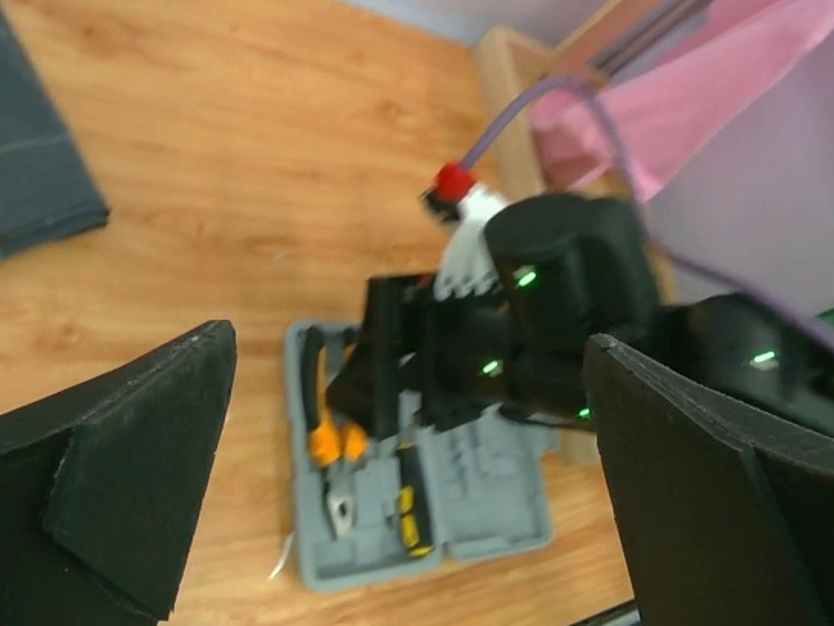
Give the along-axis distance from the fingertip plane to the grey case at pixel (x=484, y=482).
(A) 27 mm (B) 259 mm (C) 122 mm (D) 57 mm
(C)

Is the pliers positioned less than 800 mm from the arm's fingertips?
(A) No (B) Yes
(B)

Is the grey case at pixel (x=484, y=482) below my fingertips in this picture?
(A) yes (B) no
(A)

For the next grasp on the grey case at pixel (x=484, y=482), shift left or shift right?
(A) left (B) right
(B)

